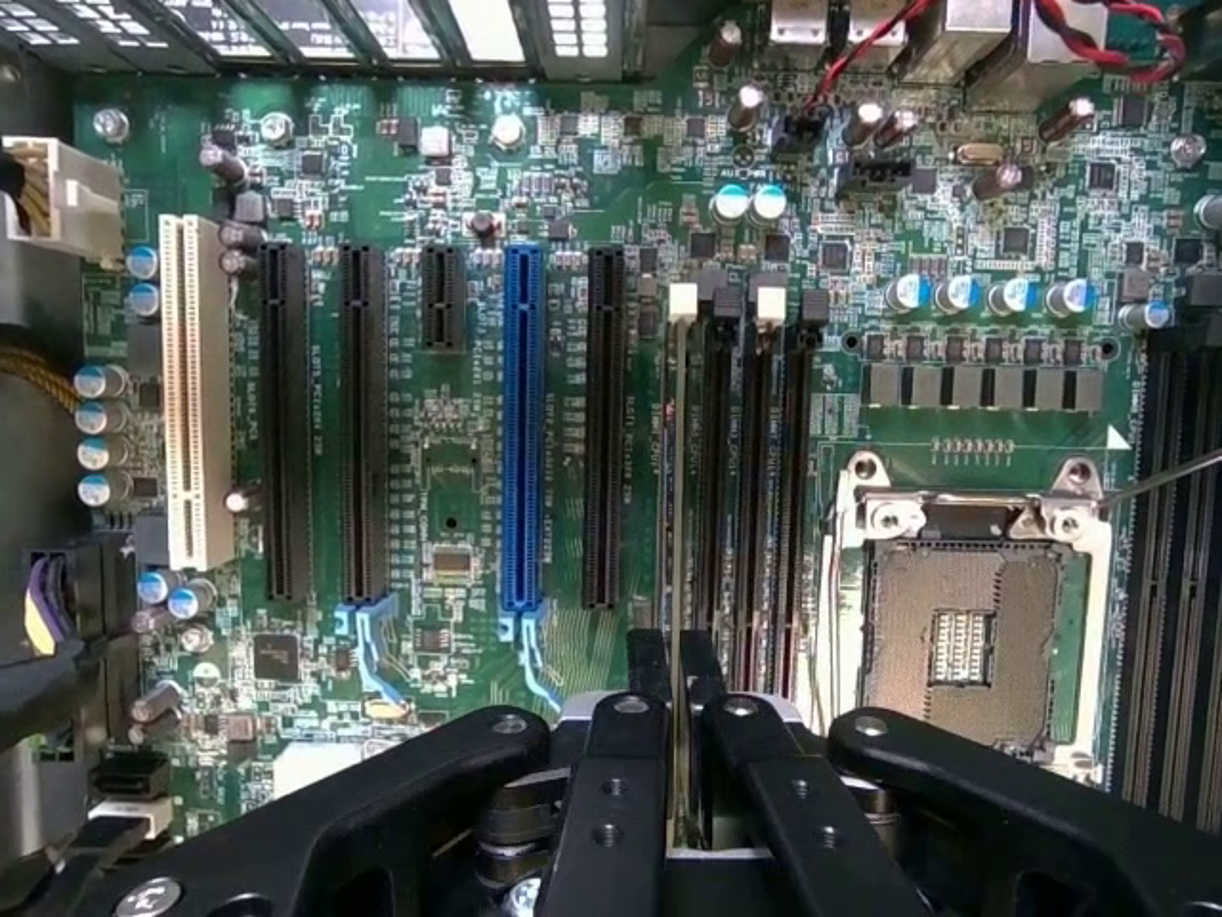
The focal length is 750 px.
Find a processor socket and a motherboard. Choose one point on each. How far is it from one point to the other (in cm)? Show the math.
Processor socket: at (974, 633), depth ≈ 19.7 cm
Motherboard: at (443, 503), depth ≈ 19.7 cm
Offset in the image plane ≈ 14.4 cm
Depth offset = 19.7 − 19.7 = 0.0 cm
Total distance = √(offset in the image plane² + depth offset²) = √(14.4² + 0.0²) = 14.4 cm
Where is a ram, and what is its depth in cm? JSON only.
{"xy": [682, 503], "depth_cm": 19.4}
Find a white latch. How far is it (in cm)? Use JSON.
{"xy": [682, 300], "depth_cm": 17.4}
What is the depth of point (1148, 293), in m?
0.188
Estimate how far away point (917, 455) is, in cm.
19.4
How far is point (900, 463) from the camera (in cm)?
19.4
